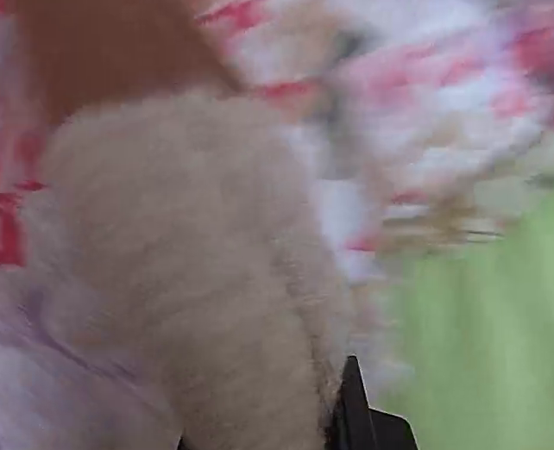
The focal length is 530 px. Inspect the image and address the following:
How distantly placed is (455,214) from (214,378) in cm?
20.6

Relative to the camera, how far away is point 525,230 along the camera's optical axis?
260mm

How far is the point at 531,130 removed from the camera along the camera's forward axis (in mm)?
268

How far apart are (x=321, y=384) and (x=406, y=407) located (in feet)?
0.499

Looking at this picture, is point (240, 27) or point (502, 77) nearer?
point (240, 27)

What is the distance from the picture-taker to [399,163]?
0.729ft

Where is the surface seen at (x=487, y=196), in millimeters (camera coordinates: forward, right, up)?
(266, 111, 16)

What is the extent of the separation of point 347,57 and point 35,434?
17.8 centimetres

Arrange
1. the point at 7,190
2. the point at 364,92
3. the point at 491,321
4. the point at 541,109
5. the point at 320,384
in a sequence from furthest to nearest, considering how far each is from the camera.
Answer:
the point at 541,109
the point at 491,321
the point at 364,92
the point at 7,190
the point at 320,384

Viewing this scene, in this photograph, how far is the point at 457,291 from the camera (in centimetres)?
25.1

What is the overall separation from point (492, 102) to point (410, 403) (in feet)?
0.496

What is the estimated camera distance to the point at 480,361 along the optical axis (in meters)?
0.233

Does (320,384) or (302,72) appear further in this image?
(302,72)

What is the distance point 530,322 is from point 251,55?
18.1 centimetres

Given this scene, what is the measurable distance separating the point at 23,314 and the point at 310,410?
0.104 m

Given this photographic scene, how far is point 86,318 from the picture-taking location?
0.519 ft

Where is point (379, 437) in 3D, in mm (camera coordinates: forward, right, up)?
(86, 18, -37)

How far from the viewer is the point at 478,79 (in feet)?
0.779

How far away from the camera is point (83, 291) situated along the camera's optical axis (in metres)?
0.158

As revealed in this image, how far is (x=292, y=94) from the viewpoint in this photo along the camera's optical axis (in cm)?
19.0

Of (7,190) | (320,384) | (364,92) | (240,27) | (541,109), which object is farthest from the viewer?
(541,109)

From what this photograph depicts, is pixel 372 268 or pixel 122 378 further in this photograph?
pixel 372 268

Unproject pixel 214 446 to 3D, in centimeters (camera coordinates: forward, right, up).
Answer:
(8.5, -1.1, -3.8)
